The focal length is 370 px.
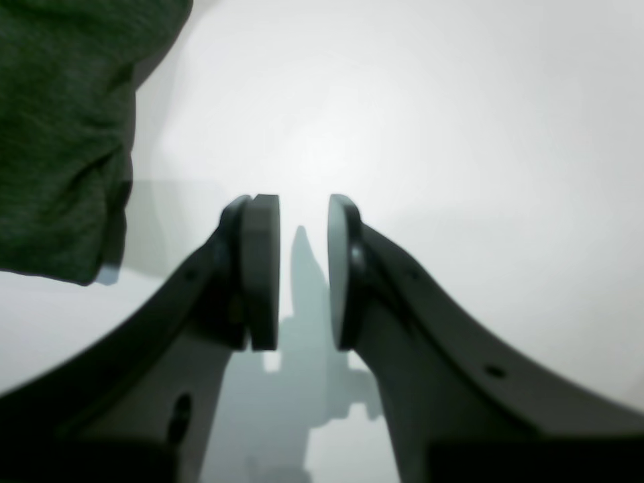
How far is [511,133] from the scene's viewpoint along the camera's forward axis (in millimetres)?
173

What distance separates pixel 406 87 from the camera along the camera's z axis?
0.544 feet

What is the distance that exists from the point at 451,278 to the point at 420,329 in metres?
0.121

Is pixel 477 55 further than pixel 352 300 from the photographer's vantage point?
Yes

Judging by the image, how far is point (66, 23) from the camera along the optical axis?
0.425ft

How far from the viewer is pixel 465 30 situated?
0.166 m

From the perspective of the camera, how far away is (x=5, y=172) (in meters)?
0.125

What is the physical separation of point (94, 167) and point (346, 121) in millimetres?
105

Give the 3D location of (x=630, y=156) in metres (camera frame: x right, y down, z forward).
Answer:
(0.152, -0.042, 0.180)

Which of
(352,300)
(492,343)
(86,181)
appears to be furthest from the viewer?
(86,181)

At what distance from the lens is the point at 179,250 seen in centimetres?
16.4

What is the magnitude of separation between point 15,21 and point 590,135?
24.1 centimetres

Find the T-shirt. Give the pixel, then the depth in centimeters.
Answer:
(7, 133), 12.5 centimeters

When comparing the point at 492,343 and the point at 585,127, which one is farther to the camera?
the point at 585,127

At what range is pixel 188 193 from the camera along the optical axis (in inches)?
6.37

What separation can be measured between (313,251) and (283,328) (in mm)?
39

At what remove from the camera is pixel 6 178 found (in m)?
0.125

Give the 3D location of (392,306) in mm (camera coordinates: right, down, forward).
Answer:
(15, 13, 76)
